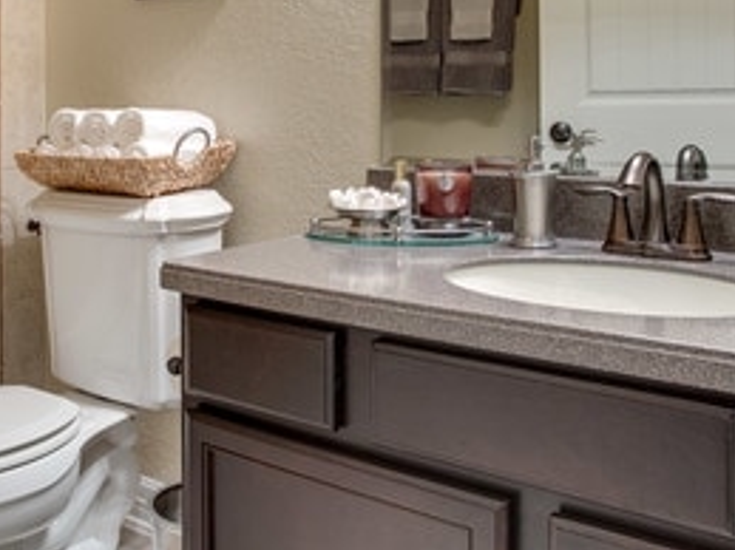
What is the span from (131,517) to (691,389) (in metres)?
1.67

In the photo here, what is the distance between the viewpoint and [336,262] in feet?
4.37

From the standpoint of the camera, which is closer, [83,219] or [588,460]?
[588,460]

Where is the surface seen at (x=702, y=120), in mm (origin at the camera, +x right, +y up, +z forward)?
(541, 261, 1492)

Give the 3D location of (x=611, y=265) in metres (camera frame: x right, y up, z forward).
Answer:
(0.36, 0.02, 1.38)

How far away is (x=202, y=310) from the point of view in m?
1.27

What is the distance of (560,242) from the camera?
155 cm

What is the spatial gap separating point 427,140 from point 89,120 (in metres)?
0.73

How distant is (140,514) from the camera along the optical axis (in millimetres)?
2248

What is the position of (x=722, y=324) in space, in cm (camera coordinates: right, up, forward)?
(37, -5, 99)

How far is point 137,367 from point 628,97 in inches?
43.3

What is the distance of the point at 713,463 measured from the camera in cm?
92

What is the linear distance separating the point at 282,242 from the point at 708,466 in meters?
0.80

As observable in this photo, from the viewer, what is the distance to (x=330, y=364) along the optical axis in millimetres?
1151

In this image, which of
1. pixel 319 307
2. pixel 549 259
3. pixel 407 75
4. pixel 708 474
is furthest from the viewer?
pixel 407 75

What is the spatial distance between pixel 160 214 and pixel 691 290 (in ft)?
3.30

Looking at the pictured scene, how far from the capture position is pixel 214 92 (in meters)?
1.99

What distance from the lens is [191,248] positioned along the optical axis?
73.6 inches

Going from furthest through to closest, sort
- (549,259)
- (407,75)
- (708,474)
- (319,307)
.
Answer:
1. (407,75)
2. (549,259)
3. (319,307)
4. (708,474)

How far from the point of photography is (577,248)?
4.94ft

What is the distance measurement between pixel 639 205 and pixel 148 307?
38.3 inches

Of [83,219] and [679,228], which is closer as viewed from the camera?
[679,228]

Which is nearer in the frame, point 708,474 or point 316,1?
point 708,474
